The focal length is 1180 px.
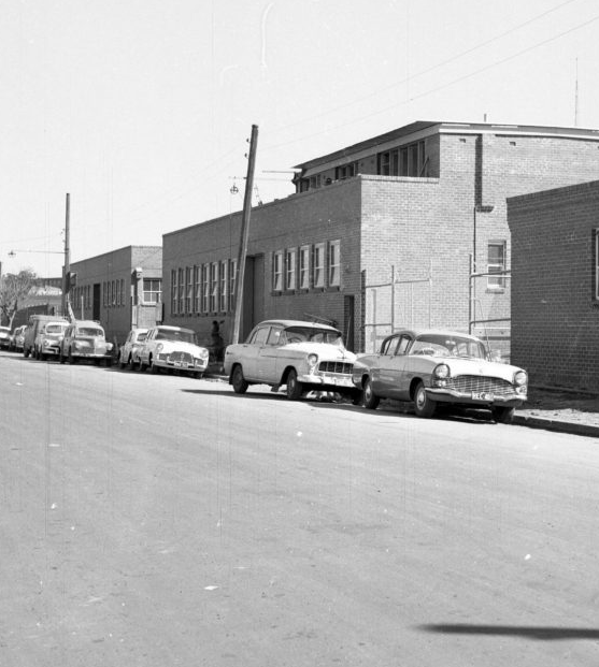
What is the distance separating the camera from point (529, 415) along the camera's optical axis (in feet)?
68.8

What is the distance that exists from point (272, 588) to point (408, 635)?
4.06 ft

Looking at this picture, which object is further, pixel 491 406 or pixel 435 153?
pixel 435 153

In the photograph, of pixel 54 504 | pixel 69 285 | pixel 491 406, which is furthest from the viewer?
pixel 69 285

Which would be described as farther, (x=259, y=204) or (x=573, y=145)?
(x=259, y=204)

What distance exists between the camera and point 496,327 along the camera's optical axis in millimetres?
38759

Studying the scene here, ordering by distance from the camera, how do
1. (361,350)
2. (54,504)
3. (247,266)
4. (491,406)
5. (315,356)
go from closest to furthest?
1. (54,504)
2. (491,406)
3. (315,356)
4. (361,350)
5. (247,266)

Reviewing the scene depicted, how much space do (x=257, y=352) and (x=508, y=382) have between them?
27.0ft

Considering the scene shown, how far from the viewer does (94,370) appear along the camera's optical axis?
40.6m

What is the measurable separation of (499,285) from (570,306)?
1389 cm

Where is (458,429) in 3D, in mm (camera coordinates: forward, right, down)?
(18938, 2567, 1543)

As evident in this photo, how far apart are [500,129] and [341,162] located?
11399 millimetres

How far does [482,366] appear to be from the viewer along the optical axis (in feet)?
69.0

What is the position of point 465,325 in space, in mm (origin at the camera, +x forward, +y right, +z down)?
(38638, 5455, -250)

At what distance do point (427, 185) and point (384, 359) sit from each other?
17477 mm

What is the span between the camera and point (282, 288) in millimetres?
46370

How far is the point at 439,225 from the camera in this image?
1551 inches

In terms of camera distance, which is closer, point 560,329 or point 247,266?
point 560,329

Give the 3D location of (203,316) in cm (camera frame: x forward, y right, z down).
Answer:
(5775, -463, -84)

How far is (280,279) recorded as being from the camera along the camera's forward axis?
4669 centimetres

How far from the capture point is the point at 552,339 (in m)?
26.4

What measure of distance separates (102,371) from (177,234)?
24.1 metres

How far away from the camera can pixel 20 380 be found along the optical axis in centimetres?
2984
